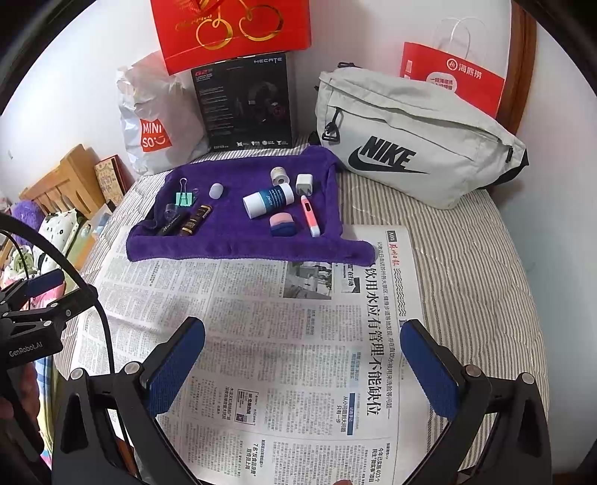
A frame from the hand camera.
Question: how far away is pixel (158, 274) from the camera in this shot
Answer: 0.312 meters.

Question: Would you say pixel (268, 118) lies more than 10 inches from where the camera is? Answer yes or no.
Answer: Yes.

